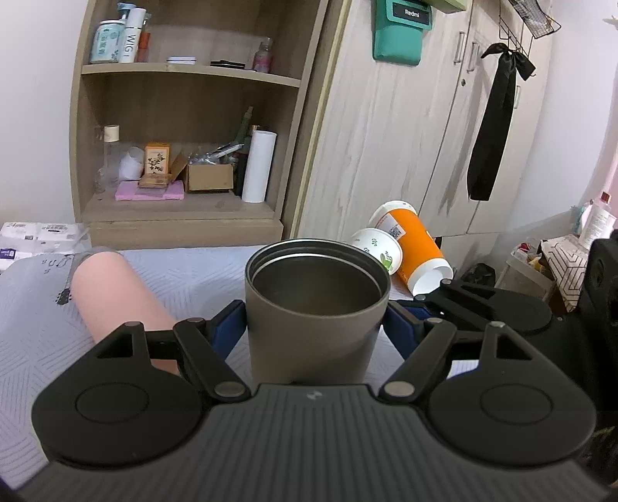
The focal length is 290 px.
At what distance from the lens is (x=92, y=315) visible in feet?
0.500

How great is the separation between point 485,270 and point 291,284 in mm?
1343

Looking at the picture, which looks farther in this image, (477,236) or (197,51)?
(477,236)

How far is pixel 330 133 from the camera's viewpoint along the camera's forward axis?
1.890ft

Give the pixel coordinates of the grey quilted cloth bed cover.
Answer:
(35, 348)

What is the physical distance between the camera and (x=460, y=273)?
123.5 cm

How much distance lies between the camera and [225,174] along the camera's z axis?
700mm

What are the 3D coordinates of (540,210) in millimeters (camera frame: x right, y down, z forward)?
(1103, -141, 1067)

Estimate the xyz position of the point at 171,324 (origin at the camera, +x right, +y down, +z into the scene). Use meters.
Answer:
(-0.090, 0.055, 0.164)

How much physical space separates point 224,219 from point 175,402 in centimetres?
59.3

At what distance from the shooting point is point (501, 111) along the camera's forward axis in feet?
1.995

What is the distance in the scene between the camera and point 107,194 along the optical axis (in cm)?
57.3

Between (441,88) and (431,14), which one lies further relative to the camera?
(441,88)

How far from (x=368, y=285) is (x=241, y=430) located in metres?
0.118

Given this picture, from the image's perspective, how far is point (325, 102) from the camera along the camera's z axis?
0.540 metres

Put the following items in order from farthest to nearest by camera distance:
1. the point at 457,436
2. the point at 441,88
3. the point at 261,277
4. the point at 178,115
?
the point at 178,115 → the point at 441,88 → the point at 261,277 → the point at 457,436

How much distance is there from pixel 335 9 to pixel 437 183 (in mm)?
561

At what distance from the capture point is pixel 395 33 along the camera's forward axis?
1.549ft

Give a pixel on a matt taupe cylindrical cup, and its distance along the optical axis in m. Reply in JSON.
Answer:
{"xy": [309, 328], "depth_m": 0.111}
